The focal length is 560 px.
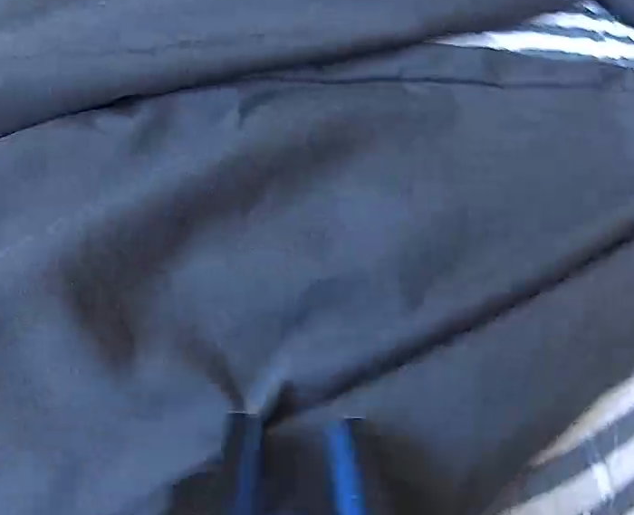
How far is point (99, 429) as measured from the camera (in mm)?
124

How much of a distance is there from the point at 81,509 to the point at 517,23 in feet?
0.906

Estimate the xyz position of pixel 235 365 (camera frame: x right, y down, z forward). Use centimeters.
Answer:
(-2.1, 2.8, 14.1)

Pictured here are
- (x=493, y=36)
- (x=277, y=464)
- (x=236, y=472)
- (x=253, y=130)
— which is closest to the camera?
(x=236, y=472)

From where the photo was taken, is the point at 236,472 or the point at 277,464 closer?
the point at 236,472

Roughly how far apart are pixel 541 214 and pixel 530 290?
32mm

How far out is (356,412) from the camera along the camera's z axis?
138 millimetres

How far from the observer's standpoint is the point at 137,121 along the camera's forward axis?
16.8 centimetres

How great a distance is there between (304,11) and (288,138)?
0.228 feet

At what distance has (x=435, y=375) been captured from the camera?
147 millimetres

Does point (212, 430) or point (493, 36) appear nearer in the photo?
point (212, 430)

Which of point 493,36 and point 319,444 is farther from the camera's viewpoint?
point 493,36

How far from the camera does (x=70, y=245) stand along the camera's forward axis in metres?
0.137

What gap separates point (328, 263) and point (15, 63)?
0.405 ft

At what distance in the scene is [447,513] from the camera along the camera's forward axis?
0.131 meters

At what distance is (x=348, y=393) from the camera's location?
5.64 inches

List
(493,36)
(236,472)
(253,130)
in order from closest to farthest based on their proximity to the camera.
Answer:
(236,472)
(253,130)
(493,36)

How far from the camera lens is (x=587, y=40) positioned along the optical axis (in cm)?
26.3

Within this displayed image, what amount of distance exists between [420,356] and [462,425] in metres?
0.023

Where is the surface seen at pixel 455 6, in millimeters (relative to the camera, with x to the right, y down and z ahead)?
(64, -116, 236)

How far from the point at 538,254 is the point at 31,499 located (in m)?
0.166

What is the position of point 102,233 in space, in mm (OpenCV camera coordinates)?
(-57, -7, 142)

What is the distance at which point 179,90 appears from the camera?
180mm
